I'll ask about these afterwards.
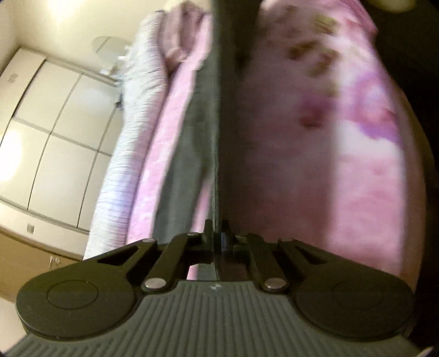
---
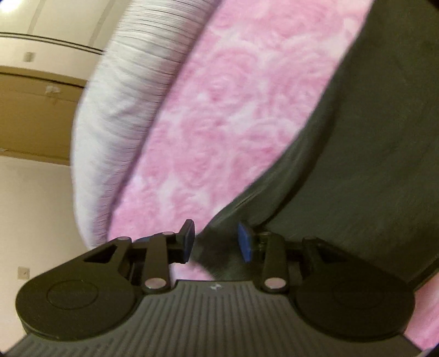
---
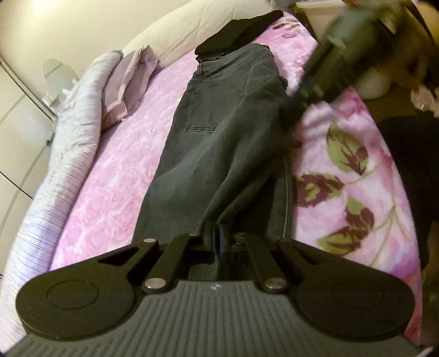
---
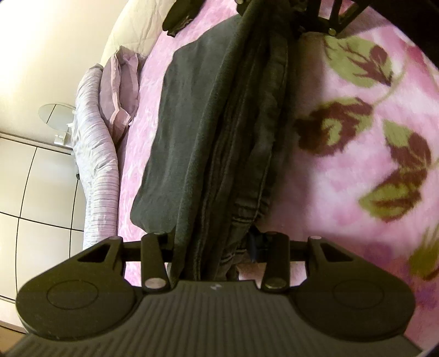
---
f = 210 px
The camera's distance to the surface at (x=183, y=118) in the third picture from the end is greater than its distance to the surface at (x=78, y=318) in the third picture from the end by 21.7 centimetres.
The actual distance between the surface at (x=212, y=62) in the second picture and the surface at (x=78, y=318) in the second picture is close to 26.2 centimetres.
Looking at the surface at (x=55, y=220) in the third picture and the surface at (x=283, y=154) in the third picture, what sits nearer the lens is the surface at (x=283, y=154) in the third picture.
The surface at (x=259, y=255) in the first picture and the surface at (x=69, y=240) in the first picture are 216.9 centimetres apart.
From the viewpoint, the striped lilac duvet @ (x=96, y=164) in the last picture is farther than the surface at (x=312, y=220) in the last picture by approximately 55.7 centimetres.
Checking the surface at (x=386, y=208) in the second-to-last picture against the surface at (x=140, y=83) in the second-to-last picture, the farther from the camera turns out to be the surface at (x=140, y=83) in the second-to-last picture.
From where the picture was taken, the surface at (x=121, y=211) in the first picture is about 74.2 centimetres away.
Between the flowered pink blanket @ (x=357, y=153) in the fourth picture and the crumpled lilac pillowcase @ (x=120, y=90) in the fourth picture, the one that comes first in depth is the flowered pink blanket.
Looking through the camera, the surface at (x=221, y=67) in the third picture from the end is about 20.9 centimetres away.
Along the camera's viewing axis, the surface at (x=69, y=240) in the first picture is 156.0 centimetres out.
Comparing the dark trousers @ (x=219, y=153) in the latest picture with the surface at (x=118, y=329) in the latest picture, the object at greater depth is the dark trousers @ (x=219, y=153) in the latest picture.
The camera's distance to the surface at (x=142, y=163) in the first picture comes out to 82.4 centimetres.
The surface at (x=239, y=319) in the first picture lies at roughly 4.6 centimetres from the camera.
